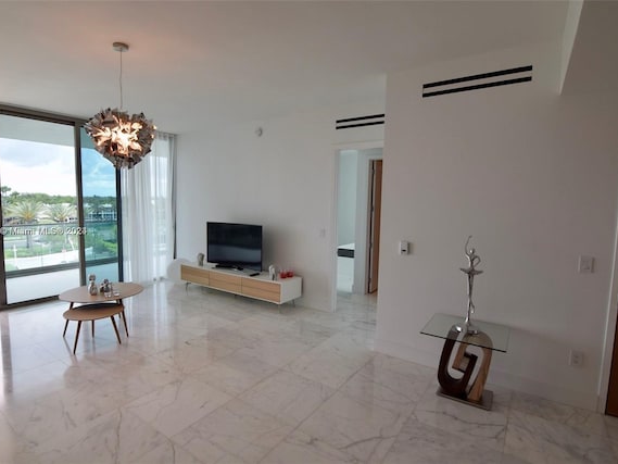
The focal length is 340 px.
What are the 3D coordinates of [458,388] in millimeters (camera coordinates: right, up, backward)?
(1226, -1284, -2837)

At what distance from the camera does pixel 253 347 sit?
3726 mm

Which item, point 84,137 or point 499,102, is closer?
point 499,102

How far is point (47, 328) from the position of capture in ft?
13.3

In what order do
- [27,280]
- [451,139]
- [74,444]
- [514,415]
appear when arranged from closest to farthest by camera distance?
[74,444] → [514,415] → [451,139] → [27,280]

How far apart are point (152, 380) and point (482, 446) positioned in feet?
8.63

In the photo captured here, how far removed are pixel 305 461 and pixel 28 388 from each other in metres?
2.44

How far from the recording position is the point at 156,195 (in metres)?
6.40

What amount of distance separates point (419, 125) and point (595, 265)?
5.97 ft

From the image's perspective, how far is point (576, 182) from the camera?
107 inches

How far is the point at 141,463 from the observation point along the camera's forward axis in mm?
2028

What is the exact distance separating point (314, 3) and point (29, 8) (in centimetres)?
189

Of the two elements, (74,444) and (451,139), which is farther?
(451,139)

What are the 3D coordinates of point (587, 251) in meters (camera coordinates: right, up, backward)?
(2.15, -0.15, -2.72)

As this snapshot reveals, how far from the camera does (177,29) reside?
248 cm

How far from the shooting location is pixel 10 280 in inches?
187

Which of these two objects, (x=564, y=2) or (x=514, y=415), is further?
(x=514, y=415)

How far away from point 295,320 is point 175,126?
398cm

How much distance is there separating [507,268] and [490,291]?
0.25 meters

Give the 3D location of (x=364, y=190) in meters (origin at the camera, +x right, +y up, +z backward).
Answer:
(0.92, 0.70, -5.75)

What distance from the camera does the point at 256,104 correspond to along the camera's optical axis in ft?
14.9

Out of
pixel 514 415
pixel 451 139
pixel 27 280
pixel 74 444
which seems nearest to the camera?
pixel 74 444

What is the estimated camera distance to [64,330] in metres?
3.82
